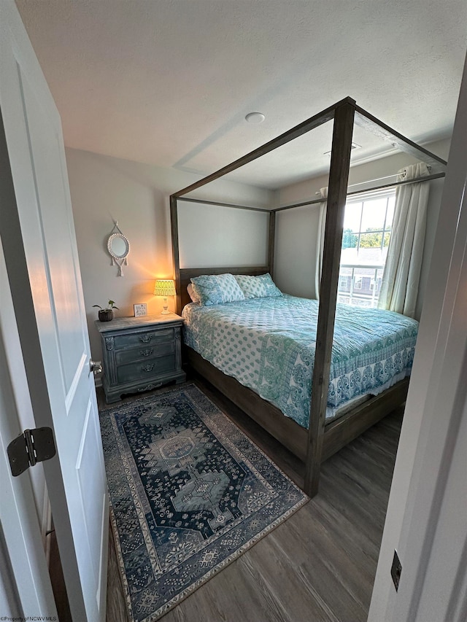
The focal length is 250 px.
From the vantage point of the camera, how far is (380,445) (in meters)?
1.93

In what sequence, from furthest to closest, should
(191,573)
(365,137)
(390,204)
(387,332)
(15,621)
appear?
(390,204), (365,137), (387,332), (191,573), (15,621)

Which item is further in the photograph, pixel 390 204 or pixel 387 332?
pixel 390 204

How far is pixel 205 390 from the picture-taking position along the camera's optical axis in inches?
108

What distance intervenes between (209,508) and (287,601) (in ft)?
1.77

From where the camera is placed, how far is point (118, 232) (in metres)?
2.84

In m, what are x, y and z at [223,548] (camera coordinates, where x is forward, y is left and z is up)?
(1.24, 0.05, -1.20)

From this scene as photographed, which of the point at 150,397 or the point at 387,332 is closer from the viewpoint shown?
the point at 387,332

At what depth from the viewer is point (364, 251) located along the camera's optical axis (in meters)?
3.24

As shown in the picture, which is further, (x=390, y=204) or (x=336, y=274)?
(x=390, y=204)

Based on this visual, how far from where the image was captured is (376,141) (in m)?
2.44

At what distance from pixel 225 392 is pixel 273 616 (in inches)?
58.2

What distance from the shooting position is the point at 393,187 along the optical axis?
2771 mm

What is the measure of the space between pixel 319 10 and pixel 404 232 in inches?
85.8

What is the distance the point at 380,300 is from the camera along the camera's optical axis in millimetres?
2924

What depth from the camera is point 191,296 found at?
10.6 ft

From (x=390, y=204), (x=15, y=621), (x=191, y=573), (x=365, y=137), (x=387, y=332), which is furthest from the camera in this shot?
(x=390, y=204)

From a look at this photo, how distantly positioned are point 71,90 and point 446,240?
2.33 m

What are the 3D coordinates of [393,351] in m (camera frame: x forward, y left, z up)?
(1.93, -1.25, -0.32)

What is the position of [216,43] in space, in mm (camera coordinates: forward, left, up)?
(1325, 92, 1434)

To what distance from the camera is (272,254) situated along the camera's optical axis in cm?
412

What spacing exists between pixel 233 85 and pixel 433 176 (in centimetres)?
210

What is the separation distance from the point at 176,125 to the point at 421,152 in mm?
1869
